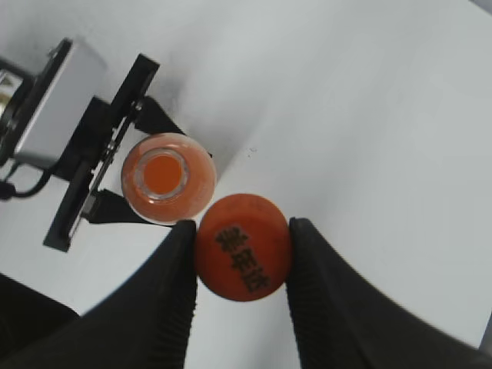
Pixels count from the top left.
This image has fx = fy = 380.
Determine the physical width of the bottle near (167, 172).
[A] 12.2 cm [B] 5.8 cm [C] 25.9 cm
B
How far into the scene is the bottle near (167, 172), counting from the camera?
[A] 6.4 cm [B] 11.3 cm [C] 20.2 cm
C
